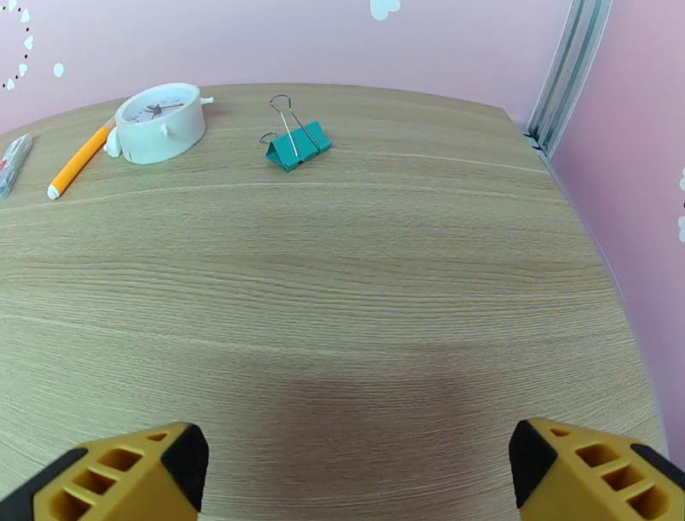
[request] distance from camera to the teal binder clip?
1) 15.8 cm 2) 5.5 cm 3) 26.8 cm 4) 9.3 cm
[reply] 3) 26.8 cm
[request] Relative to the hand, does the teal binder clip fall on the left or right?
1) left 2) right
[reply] 1) left
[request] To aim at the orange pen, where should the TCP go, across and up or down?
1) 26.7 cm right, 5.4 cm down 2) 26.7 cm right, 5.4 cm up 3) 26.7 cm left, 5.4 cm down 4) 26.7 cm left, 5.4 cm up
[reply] 4) 26.7 cm left, 5.4 cm up
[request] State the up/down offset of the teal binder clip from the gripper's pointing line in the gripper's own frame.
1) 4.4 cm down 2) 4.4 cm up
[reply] 2) 4.4 cm up
